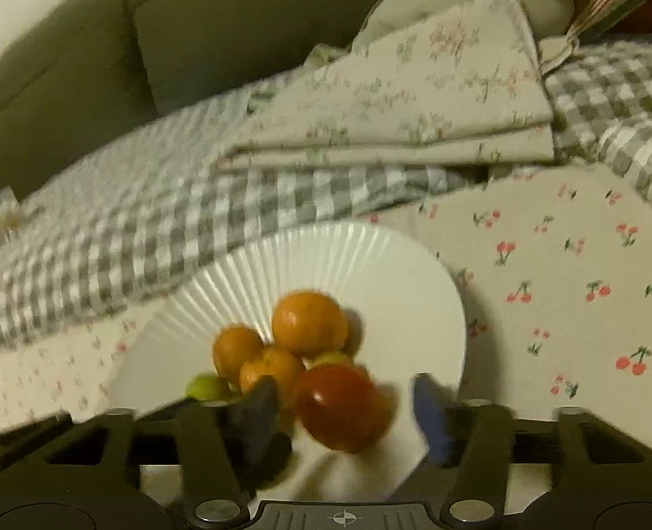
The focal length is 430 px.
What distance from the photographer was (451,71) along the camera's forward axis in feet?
1.239

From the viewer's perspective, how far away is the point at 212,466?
0.069 meters

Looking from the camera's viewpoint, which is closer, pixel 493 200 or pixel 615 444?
pixel 615 444

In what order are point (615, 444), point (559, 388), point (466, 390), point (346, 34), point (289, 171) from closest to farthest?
1. point (615, 444)
2. point (559, 388)
3. point (466, 390)
4. point (289, 171)
5. point (346, 34)

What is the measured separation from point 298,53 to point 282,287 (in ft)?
1.887

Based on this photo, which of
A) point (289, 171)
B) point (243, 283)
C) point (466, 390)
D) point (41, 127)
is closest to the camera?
point (466, 390)

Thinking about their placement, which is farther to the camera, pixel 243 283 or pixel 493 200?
pixel 243 283

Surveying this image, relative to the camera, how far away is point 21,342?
1.400ft

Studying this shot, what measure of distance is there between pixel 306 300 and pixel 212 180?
8.32 inches

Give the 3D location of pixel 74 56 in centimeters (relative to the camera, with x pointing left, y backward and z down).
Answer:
(58.5, -79.4, -48.4)

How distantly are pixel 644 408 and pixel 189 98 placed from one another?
866 mm

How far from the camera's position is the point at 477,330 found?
21.8 centimetres

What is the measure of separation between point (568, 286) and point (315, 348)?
0.453ft

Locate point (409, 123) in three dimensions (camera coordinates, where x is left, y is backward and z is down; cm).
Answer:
(-6.8, -34.0, -11.7)

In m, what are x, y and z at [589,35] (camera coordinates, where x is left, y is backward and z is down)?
(-0.274, -0.350, -0.247)

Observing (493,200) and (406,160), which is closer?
(493,200)

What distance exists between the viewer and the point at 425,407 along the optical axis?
10.4 cm

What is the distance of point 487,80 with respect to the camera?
1.113ft

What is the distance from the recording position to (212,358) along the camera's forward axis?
0.873 ft

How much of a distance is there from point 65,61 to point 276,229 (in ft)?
2.835

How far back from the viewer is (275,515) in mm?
56

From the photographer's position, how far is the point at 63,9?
801mm

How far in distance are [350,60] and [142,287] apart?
0.338m
